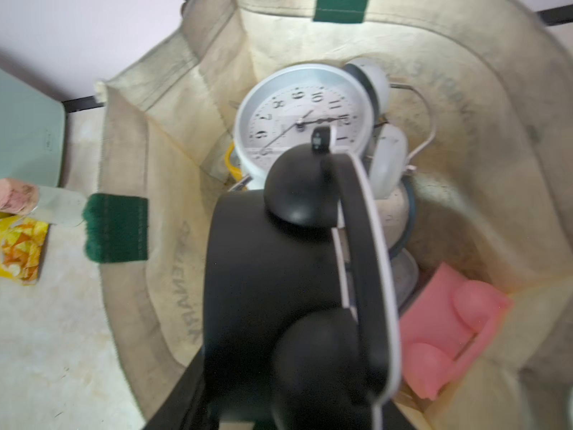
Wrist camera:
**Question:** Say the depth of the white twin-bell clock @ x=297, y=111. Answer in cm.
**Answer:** 18.9

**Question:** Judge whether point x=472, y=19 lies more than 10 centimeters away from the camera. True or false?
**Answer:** True

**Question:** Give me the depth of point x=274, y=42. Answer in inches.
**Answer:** 7.8

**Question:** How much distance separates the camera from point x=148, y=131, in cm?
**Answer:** 19.0

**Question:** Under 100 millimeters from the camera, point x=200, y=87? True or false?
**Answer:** False

